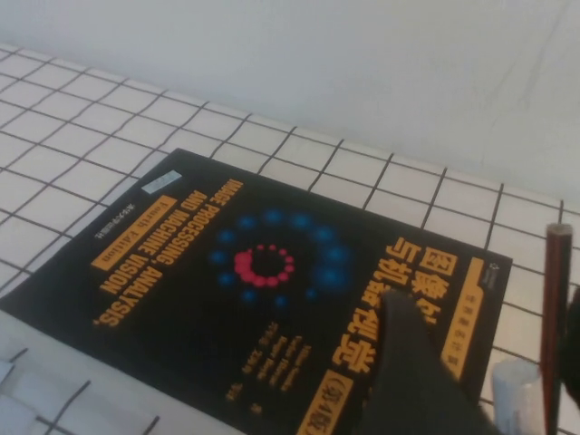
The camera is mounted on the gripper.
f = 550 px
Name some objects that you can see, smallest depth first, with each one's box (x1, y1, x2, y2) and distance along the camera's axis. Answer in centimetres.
brown wooden stick: [540, 224, 573, 435]; 15.5 cm
black book: [0, 150, 511, 435]; 32.5 cm

